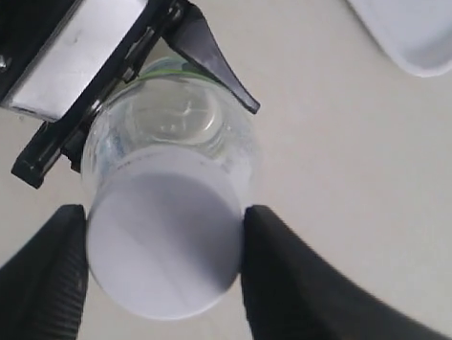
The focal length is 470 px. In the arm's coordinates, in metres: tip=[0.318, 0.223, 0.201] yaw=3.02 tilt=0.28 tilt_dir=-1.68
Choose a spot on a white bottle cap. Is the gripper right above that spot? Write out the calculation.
White bottle cap: at (163, 245)
Going straight down, the gripper lands at: (157, 129)
Gap right in the picture: about -0.002 m
Gap up in the picture: about 0.006 m, after correcting for the viewing angle (in raw pixels, the point is below the landing spot)
Picture right, in the arm's axes = (cos(yaw), sin(yaw)) = (cos(3.02), sin(3.02)) = (-0.993, 0.121)
Picture up, in the arm's axes = (-sin(yaw), cos(yaw)) = (-0.121, -0.993)
Move = gap right * picture right + gap up * picture up = -0.002 * (-0.993, 0.121) + 0.006 * (-0.121, -0.993) = (0.001, -0.006) m
New position = tip + move = (0.318, 0.223) + (0.001, -0.006) = (0.319, 0.217) m
Distance to move = sqrt(0.001^2 + (-0.006)^2) = 0.006 m
Lined up (within 0.02 m)? 0.006 < 0.02, so yes
